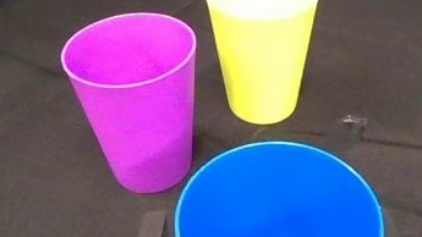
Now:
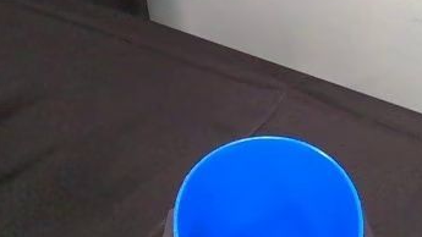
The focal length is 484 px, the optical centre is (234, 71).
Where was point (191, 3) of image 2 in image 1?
out of view
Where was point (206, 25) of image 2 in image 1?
out of view
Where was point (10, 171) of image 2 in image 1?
out of view
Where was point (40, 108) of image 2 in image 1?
out of view
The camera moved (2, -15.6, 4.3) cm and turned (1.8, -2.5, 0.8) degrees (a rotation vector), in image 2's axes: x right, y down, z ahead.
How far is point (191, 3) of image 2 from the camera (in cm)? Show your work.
Match in image 1: out of view, so can't triangulate
Depth by eye ≈ 101.0 cm
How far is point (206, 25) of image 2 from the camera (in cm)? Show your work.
Match in image 1: out of view, so can't triangulate
Depth by eye ≈ 101.4 cm
